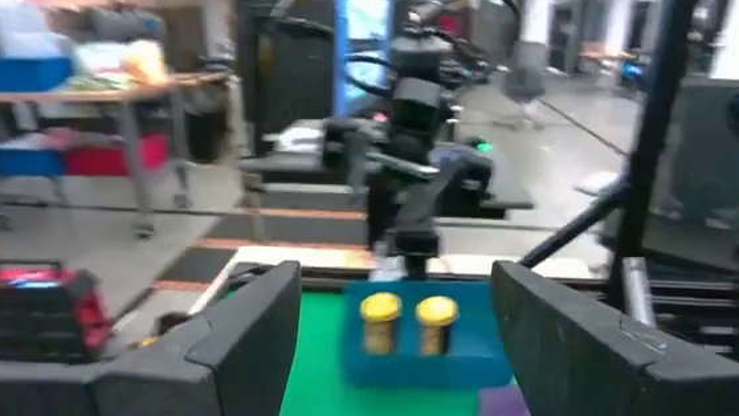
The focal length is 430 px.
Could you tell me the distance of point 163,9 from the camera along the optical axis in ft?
14.302

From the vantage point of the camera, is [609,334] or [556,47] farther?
[556,47]

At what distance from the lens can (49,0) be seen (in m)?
3.441

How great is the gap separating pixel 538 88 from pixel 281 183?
4.659 m

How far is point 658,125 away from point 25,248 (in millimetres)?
3587

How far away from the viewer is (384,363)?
23.31 inches

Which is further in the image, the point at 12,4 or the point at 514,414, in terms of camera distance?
the point at 12,4

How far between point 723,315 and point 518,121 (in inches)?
187.31

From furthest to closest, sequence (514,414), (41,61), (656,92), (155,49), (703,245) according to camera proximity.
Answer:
(155,49)
(41,61)
(703,245)
(656,92)
(514,414)

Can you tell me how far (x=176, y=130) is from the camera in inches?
133.24

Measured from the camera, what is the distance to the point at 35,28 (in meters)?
2.876

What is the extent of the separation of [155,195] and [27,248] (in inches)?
39.04

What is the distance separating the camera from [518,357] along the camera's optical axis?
9.2 cm

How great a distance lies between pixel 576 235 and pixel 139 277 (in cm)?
248.6

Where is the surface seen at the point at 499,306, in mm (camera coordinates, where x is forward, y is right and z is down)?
(101, 30, 23)

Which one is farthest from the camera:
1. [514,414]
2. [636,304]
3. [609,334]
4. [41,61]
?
[41,61]

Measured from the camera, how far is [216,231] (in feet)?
10.039

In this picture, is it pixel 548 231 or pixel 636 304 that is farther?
pixel 548 231

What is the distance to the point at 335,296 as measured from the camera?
82.9 centimetres

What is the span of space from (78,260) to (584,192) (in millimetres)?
2921

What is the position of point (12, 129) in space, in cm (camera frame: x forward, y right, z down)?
(326.5, -281.4, -62.1)

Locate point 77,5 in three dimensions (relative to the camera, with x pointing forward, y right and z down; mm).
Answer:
(3592, -2532, -1750)

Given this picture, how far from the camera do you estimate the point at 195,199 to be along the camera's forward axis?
3.662 m
